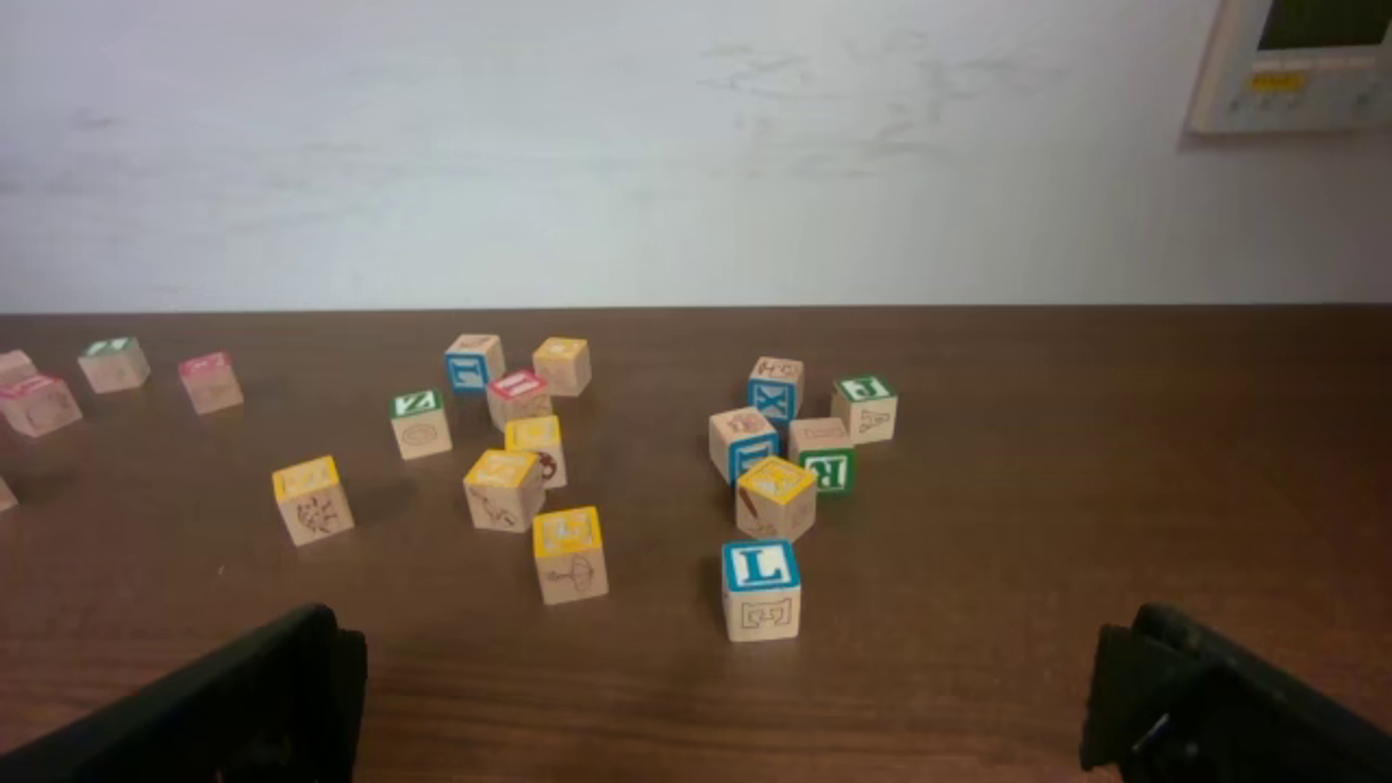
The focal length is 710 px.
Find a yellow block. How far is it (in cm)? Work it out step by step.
Pixel: (562, 529)
Endpoints: (534, 537), (598, 527)
Size in the image = sqrt((598 - 534)**2 + (537 - 527)**2) = 65 px
Physical size ~ 3.0 cm
Depth = focal length * physical size / size in the image = 710 * 3.0 / 65 = 32.8 cm
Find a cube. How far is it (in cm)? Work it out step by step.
Pixel: (312, 499)
Endpoints: (299, 464), (323, 536)
Size in the image = sqrt((323 - 299)**2 + (536 - 464)**2) = 76 px
Physical size ~ 4.2 cm
Depth = focal length * physical size / size in the image = 710 * 4.2 / 76 = 39.2 cm
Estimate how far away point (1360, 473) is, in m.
0.397
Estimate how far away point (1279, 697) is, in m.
0.065
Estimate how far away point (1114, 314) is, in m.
0.594
